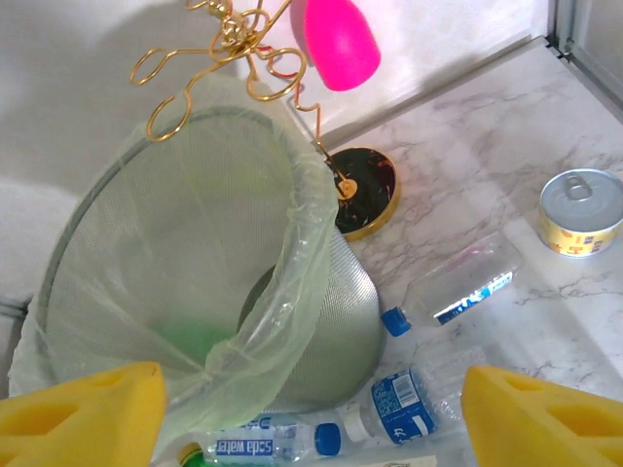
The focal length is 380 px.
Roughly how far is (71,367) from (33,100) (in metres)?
0.399

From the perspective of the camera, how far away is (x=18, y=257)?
74.7cm

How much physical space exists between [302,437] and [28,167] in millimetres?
560

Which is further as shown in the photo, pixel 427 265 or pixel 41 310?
pixel 427 265

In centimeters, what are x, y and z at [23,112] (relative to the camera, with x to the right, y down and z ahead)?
(-38.6, -16.7, 50.9)

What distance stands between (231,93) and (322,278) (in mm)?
182

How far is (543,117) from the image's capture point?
0.505m

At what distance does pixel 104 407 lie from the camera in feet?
0.224

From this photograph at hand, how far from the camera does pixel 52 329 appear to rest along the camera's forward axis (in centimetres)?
31.2

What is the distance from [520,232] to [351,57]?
286 mm

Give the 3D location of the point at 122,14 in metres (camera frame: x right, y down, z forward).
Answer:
(-0.219, -0.257, 0.438)

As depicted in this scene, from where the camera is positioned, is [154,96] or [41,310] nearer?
[41,310]

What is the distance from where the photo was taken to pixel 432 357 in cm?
42.4

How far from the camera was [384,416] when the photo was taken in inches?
14.74

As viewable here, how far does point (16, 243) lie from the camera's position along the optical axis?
0.715m

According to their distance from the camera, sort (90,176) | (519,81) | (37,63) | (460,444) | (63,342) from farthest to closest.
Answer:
(90,176) > (519,81) > (37,63) > (460,444) > (63,342)

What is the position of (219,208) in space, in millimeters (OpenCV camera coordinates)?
(-106, -32, 441)

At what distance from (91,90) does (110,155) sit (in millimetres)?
115

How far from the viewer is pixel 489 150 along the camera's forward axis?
0.519m

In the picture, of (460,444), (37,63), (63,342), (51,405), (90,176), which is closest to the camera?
(51,405)

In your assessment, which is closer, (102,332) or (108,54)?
(102,332)

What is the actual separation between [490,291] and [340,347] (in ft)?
0.587

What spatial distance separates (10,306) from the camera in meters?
0.867
